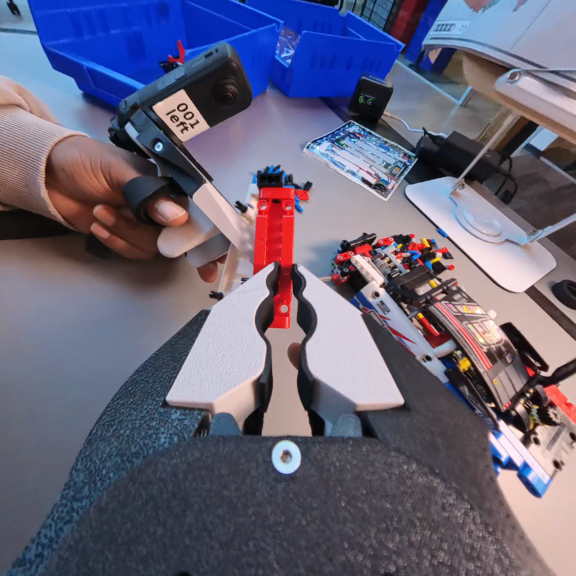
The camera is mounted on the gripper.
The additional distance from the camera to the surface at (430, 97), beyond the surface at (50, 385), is 113.2 in.
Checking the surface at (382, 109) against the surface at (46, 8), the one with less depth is the surface at (46, 8).
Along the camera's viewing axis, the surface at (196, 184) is 6.1 in out.
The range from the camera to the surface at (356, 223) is 13.1 in.
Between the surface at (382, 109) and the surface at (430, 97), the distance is 141.8 in.
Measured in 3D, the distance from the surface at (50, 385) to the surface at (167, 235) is 5.2 in.
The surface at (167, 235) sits 6.8 in from the camera.
